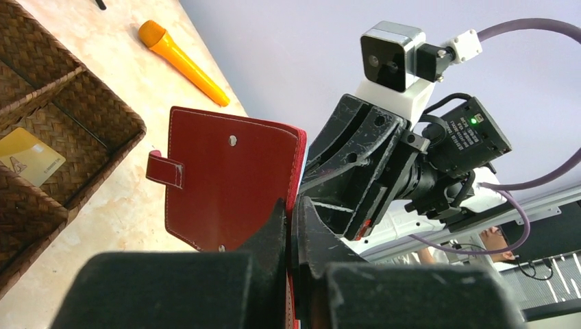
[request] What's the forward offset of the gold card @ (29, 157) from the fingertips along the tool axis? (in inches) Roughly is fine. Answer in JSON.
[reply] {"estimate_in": 5}
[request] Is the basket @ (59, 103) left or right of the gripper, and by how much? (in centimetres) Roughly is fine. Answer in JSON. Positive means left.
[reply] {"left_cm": 29}
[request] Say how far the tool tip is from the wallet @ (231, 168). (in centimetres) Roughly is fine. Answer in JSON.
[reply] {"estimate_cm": 4}
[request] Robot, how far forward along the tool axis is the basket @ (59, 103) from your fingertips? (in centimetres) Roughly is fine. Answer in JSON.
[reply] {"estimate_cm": 21}
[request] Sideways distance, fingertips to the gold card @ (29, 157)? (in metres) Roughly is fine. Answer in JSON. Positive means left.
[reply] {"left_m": 0.29}
